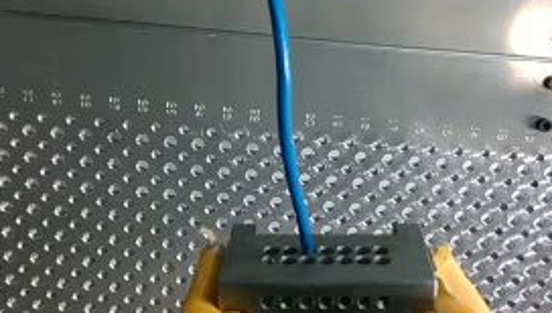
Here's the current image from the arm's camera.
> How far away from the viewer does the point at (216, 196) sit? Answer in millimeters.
459
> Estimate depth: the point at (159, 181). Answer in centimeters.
46.2
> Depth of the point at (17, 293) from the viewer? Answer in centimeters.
48.9
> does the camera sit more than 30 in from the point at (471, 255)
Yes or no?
no
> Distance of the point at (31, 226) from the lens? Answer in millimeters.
474
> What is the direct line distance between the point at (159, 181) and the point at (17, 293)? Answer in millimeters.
147
